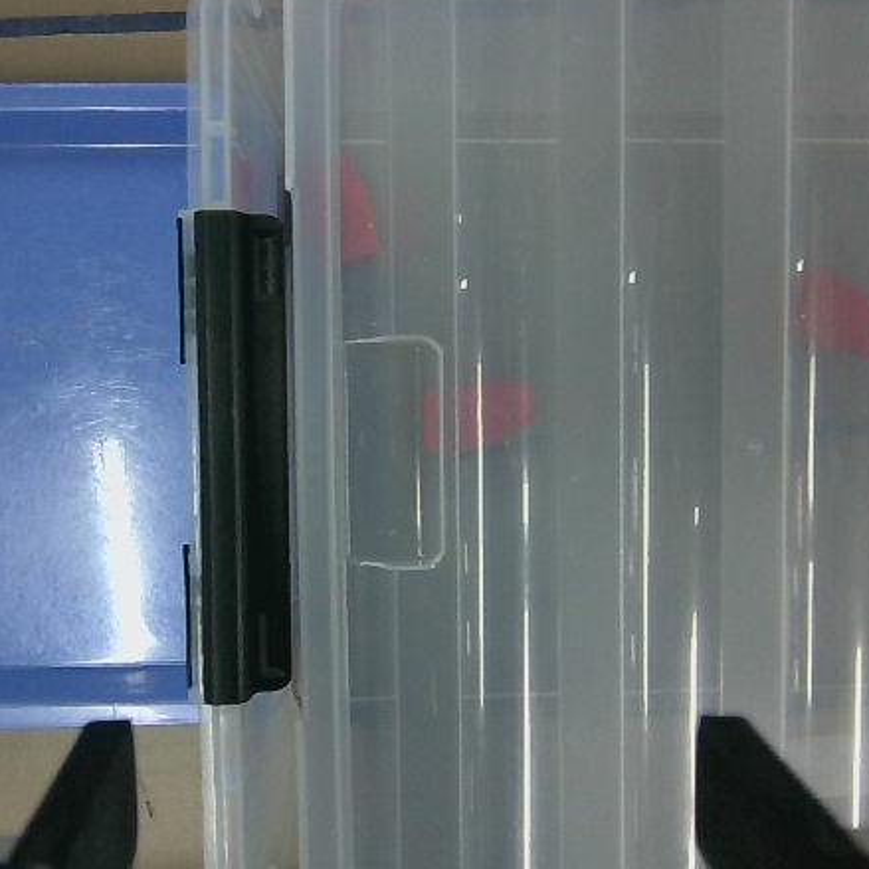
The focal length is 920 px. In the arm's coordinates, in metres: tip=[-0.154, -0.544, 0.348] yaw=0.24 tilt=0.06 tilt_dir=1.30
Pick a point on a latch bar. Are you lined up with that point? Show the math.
Latch bar: pixel (242, 454)
Spot straight below the gripper: (353, 470)
Offset right in the image ≈ -0.046 m
Offset up in the image ≈ 0.029 m
Image right, in the arm's axes = (cos(yaw), sin(yaw)) = (cos(0.24), sin(0.24)) = (0.971, 0.238)
Image up, in the arm's axes = (-sin(yaw), cos(yaw)) = (-0.238, 0.971)
Move = offset right × image right + offset up × image up = -0.046 × (0.971, 0.238) + 0.029 × (-0.238, 0.971) = (-0.052, 0.017) m
Target = tip + move = (-0.154, -0.544) + (-0.052, 0.017) = (-0.206, -0.527) m
Distance to move = √((-0.052)² + 0.017²) = 0.055 m
Lined up (within 0.02 m)? 0.055 ≥ 0.02, so no
